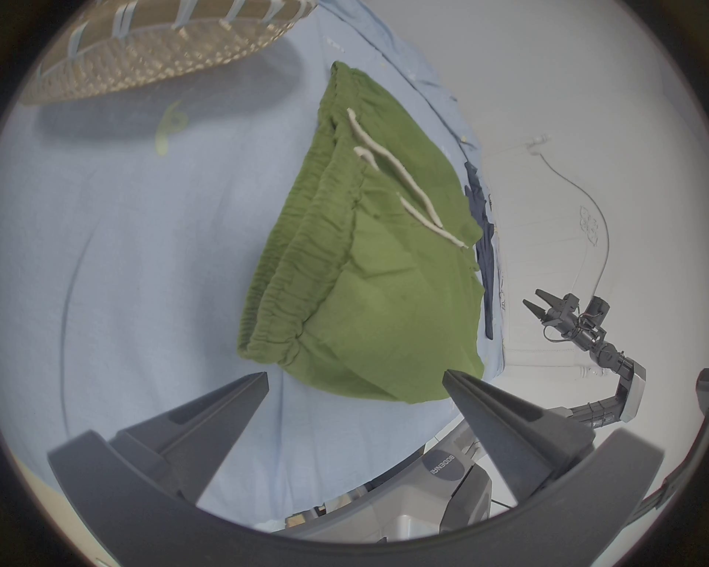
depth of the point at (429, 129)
I'd say 404 millimetres.
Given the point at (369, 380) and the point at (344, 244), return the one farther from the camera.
Looks like the point at (369, 380).
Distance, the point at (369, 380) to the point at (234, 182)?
The distance is about 167 millimetres.
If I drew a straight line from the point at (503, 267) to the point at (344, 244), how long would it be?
~1115 millimetres
